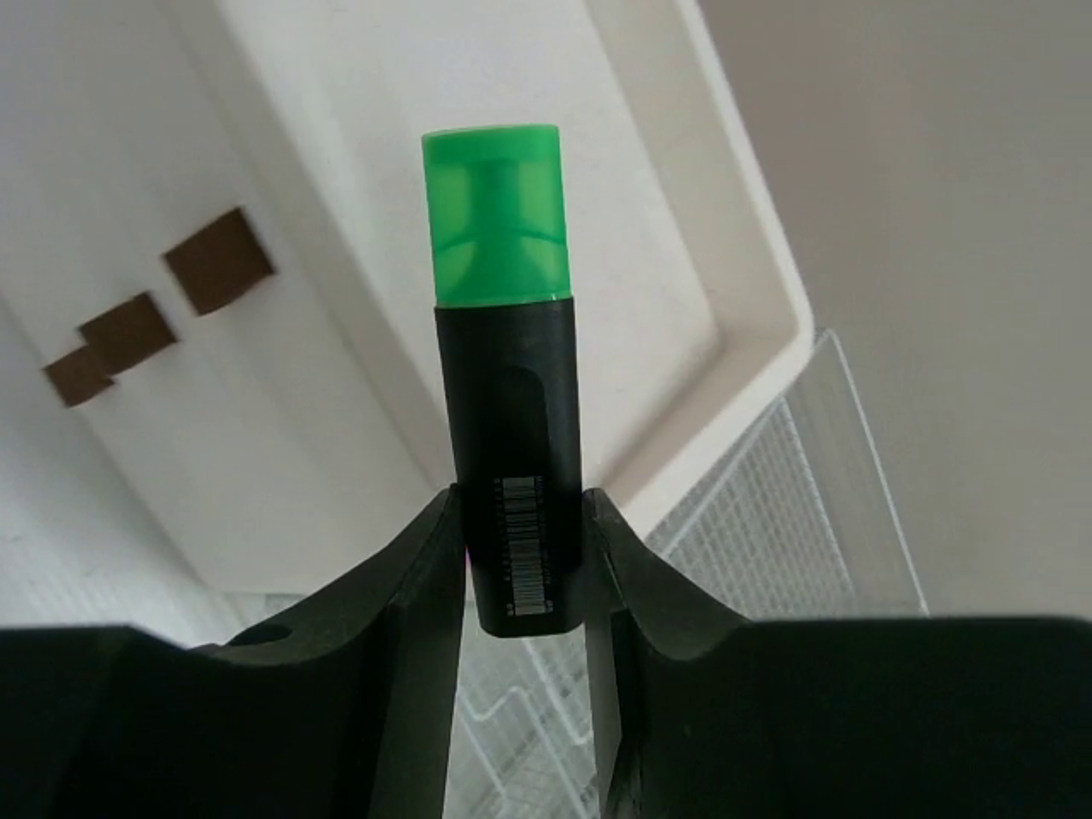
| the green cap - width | 1 in |
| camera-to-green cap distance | 5 in |
